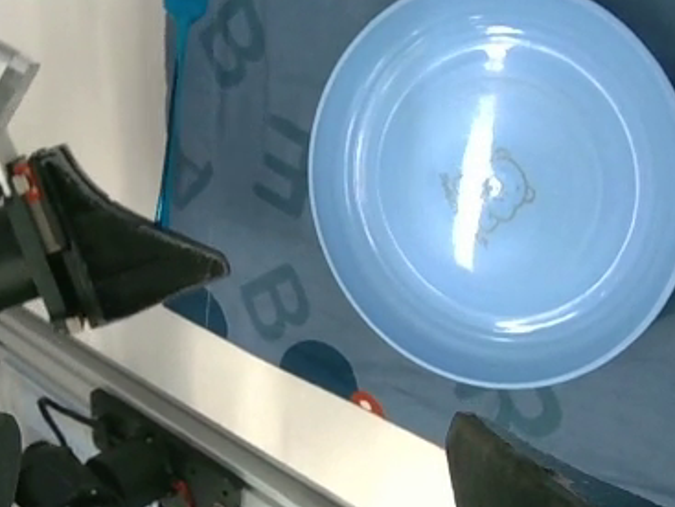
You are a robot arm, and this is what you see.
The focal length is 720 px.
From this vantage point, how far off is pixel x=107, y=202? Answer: 386 millimeters, roughly.
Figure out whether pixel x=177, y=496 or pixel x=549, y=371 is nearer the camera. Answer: Pixel x=549, y=371 is in front.
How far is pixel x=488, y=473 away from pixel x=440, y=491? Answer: approx 348 millimeters
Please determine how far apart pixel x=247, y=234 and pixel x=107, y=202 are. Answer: I'd say 131 millimeters.
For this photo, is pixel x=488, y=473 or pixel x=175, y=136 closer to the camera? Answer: Pixel x=488, y=473, it seems.
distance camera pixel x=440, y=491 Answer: I'd estimate 454 millimeters.
